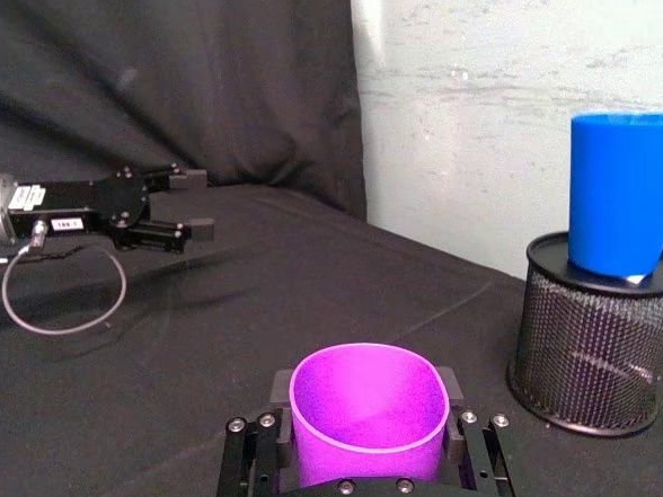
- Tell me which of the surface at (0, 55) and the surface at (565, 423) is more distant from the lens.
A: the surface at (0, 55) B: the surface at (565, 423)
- A: the surface at (0, 55)
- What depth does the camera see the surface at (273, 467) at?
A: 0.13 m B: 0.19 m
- A: 0.13 m
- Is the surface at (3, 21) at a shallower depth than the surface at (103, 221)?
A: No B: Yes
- A: No
